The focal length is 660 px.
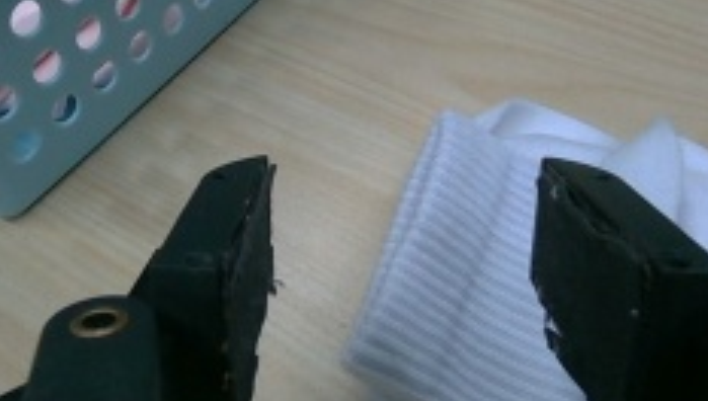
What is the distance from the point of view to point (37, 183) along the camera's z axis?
0.179m

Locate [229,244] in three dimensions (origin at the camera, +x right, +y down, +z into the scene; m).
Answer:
(-0.015, 0.005, 0.078)

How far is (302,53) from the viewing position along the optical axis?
224mm

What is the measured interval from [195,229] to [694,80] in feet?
0.632

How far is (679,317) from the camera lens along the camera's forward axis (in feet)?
0.233

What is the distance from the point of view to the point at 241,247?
0.264ft

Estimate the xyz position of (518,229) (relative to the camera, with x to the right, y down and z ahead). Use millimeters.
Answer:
(38, 7, 156)

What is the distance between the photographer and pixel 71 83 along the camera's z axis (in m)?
0.173

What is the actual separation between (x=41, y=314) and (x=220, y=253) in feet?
0.367

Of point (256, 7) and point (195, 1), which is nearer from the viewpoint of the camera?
point (195, 1)

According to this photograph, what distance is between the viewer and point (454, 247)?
0.479ft

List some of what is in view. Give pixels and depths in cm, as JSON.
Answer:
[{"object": "white sock", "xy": [493, 259], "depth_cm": 15.0}]

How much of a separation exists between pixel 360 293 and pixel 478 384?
43mm

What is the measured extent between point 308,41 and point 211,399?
17.1cm

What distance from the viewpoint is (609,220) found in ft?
0.270

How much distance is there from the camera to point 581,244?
0.277ft

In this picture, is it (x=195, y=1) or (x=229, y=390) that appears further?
(x=195, y=1)

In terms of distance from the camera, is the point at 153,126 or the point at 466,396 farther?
the point at 153,126
